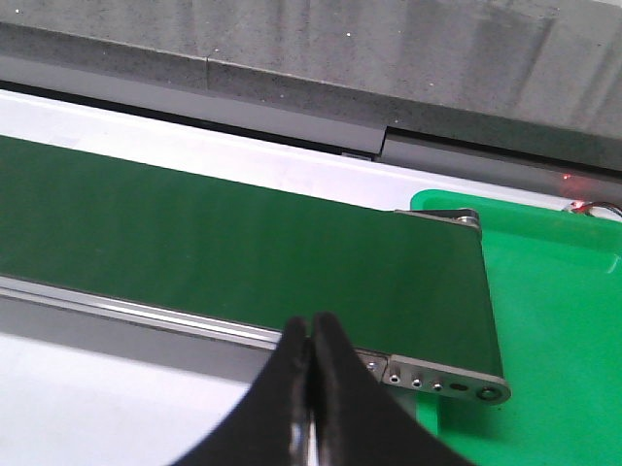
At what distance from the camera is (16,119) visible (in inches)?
22.14

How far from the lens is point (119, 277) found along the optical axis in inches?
12.98

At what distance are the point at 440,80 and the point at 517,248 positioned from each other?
223 mm

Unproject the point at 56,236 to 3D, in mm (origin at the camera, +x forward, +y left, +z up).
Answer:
(350, 182, -11)

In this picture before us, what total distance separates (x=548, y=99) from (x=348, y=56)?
247 mm

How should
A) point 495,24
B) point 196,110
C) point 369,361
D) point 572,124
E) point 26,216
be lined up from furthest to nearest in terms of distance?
1. point 495,24
2. point 196,110
3. point 572,124
4. point 26,216
5. point 369,361

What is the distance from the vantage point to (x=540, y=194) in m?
0.591

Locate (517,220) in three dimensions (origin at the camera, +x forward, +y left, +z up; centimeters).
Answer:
(51.1, -22.3, 0.1)

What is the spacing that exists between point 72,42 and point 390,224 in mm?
423

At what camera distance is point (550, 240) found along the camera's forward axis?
0.516 m

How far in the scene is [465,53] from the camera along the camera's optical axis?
66.1 centimetres

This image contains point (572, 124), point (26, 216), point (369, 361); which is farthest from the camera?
point (572, 124)

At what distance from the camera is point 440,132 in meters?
0.552

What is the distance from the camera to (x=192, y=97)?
57.9 centimetres

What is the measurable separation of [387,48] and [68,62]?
1.299ft

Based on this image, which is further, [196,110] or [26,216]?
[196,110]

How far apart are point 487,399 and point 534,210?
0.874ft

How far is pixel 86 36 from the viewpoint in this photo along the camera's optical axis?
545 millimetres

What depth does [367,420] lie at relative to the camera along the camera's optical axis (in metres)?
0.071

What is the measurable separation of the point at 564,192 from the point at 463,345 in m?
0.360

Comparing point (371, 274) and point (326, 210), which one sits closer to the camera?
point (371, 274)

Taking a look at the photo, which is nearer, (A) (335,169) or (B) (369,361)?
(B) (369,361)

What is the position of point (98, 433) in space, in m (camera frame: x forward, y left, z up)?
(0.314, 0.136, -0.138)
